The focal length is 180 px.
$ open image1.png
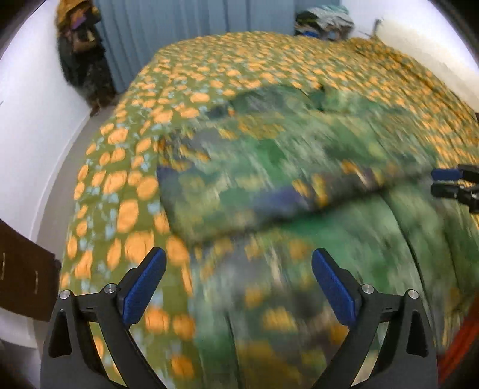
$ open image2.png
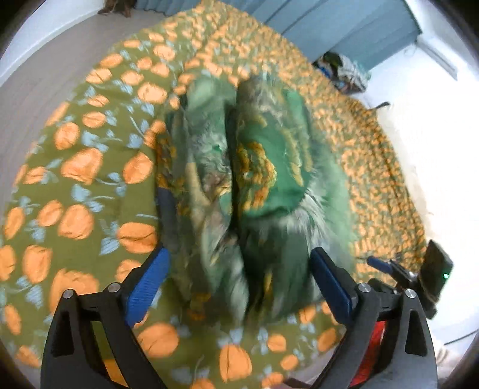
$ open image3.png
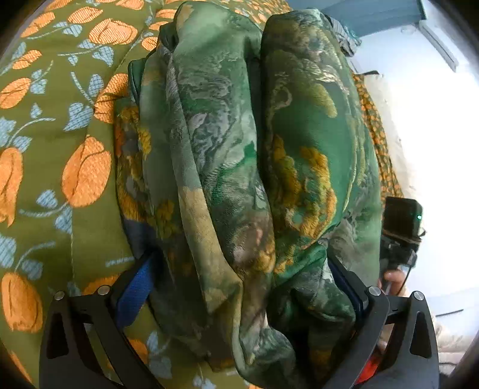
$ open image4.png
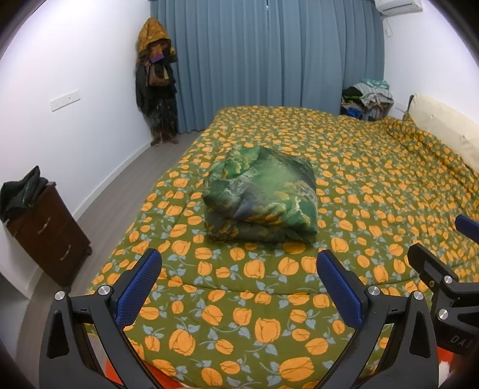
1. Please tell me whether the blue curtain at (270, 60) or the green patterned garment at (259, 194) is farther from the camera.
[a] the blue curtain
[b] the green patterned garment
a
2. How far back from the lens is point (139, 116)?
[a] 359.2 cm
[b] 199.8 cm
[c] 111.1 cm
b
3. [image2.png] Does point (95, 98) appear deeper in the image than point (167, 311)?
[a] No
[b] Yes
b
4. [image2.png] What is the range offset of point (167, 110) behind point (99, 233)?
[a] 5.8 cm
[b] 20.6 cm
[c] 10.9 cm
c
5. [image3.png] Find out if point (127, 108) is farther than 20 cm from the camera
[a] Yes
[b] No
b
